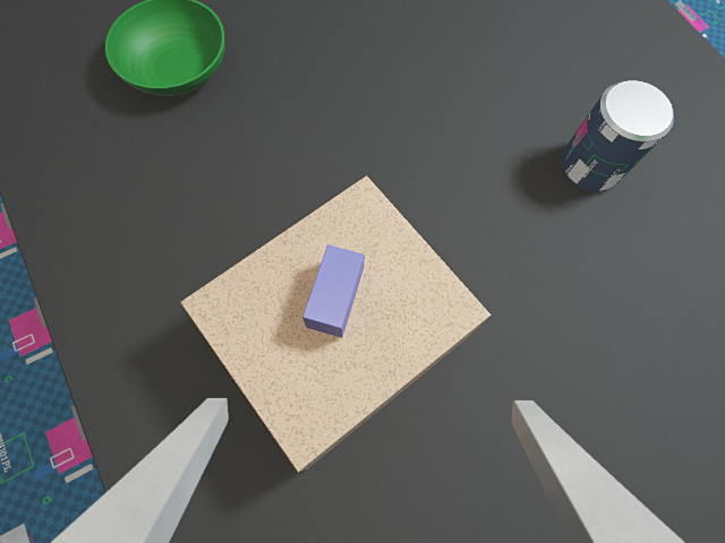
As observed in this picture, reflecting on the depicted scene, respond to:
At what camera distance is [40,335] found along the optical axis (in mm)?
1309

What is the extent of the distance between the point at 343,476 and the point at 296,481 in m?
0.046

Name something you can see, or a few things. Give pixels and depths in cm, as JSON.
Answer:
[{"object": "box", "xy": [377, 336], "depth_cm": 43.3}, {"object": "can", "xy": [616, 135], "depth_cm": 49.9}, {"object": "block", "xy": [334, 291], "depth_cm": 40.9}, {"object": "bowl", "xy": [165, 45], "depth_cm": 64.9}]

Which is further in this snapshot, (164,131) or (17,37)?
(17,37)

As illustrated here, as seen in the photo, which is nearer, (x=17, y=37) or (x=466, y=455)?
(x=466, y=455)

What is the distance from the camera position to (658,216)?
0.585m

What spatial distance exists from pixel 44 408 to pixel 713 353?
4.542 feet

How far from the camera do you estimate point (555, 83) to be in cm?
64.7

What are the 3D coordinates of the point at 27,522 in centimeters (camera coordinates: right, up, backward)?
(-77.3, -57.9, -116.1)

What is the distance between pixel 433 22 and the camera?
677mm

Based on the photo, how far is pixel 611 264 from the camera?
563 mm

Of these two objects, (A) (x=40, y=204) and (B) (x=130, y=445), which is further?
(A) (x=40, y=204)

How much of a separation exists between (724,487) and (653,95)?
15.40 inches

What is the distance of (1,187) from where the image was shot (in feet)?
1.904

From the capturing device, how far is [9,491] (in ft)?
3.879

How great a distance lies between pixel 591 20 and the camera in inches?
26.91

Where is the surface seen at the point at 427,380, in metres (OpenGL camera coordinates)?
(0.067, -0.112, -0.515)

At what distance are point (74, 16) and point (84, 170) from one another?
0.241m
